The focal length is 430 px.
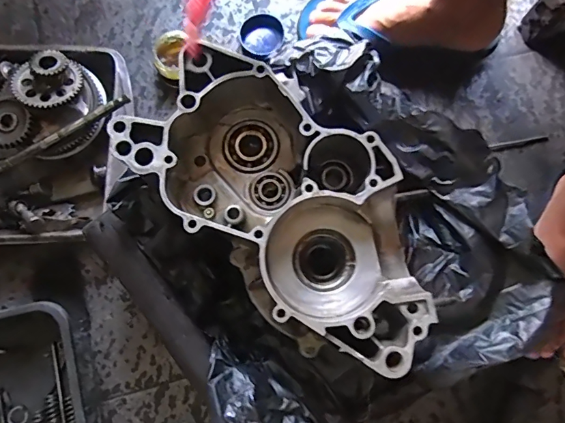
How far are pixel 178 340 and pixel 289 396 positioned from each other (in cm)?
10.8

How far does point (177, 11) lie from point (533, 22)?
479 mm

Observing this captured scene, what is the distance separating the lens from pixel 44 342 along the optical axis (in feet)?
1.66

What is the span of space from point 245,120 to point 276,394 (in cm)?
24.5

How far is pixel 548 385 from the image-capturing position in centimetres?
50.5

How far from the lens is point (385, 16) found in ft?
1.75

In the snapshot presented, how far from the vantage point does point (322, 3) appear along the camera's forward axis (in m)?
0.57

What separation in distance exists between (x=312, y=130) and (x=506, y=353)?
25.2 centimetres

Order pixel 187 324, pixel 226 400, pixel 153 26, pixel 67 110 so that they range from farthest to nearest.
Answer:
pixel 153 26, pixel 67 110, pixel 187 324, pixel 226 400

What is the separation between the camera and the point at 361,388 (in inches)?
15.48

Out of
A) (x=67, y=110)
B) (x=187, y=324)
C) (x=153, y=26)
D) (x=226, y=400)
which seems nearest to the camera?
(x=226, y=400)

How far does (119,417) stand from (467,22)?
616 millimetres

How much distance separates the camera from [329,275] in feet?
1.20

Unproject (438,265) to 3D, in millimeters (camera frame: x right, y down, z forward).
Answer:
(145, 50, 399)

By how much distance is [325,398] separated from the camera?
383 mm

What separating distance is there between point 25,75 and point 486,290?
0.54m

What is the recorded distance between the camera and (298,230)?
35.7 centimetres

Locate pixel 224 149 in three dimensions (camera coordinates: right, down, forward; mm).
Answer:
(-54, -58, 399)

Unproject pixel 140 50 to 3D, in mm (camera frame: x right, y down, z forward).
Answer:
(-193, -219, 585)

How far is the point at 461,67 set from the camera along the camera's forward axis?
582 mm

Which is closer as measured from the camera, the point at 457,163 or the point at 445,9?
the point at 457,163

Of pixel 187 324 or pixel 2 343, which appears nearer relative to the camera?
pixel 187 324
